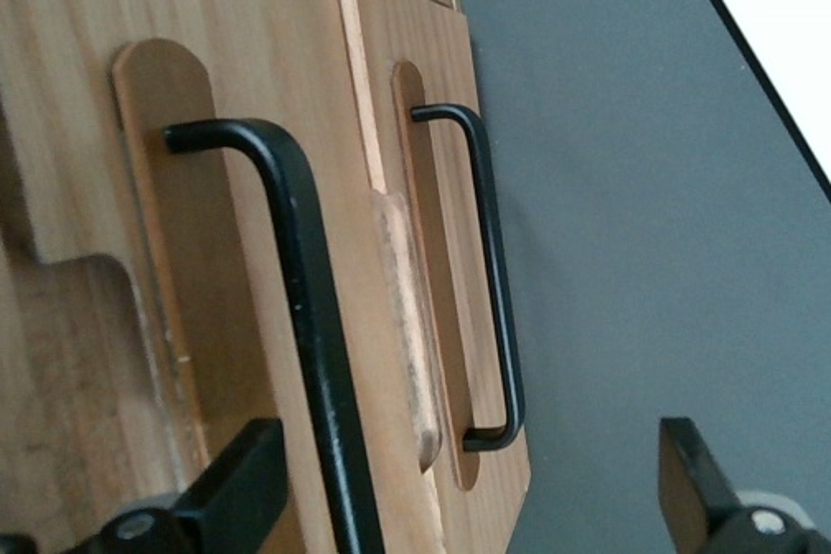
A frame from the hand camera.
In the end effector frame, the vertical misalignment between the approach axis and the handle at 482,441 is 8 cm down.
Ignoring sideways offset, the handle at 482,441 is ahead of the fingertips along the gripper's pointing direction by 15 cm.
